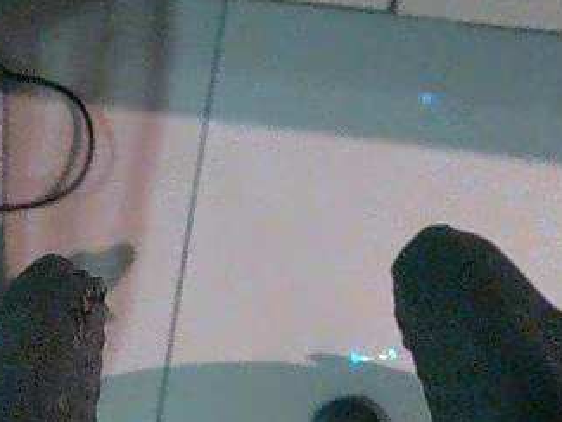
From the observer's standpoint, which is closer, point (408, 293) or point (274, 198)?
point (408, 293)

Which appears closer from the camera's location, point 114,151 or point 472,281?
point 472,281

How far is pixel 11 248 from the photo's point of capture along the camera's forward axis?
66.4 centimetres

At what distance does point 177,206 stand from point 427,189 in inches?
9.25

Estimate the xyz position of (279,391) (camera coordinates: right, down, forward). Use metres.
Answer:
(-0.002, 0.169, 0.652)

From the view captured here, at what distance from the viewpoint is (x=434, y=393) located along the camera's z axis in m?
0.094

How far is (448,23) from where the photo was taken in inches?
26.98

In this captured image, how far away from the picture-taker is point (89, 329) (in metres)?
0.090

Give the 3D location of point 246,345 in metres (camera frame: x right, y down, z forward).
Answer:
(-0.033, 0.126, 0.653)

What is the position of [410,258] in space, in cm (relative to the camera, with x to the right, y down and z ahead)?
(1.9, 0.7, 10.5)

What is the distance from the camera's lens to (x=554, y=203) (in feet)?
2.185

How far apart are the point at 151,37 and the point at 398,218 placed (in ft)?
0.975

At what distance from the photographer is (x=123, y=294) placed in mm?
661

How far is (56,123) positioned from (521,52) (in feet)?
1.464

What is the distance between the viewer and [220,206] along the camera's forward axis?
26.45 inches

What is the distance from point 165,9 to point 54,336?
65.4cm

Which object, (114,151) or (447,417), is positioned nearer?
(447,417)

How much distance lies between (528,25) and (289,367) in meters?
0.362

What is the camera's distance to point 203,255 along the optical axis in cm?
66.7

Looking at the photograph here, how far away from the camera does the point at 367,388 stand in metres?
0.648

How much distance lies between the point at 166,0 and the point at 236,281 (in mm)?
285
